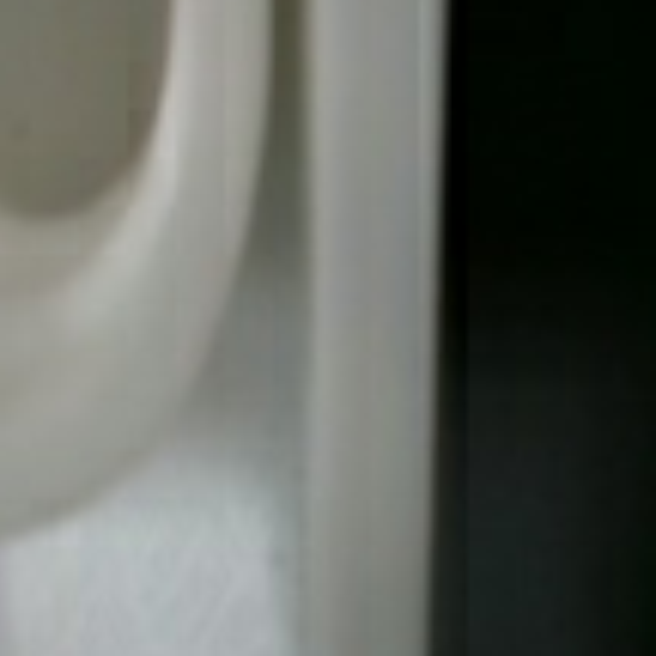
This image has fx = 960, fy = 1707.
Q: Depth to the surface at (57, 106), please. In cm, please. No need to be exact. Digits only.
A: 9
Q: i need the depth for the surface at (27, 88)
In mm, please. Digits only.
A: 87
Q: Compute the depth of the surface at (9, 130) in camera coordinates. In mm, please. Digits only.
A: 88
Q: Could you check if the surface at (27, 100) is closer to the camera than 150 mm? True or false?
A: true
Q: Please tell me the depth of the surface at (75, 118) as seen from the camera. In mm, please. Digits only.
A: 88
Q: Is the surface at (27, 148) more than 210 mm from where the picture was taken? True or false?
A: false
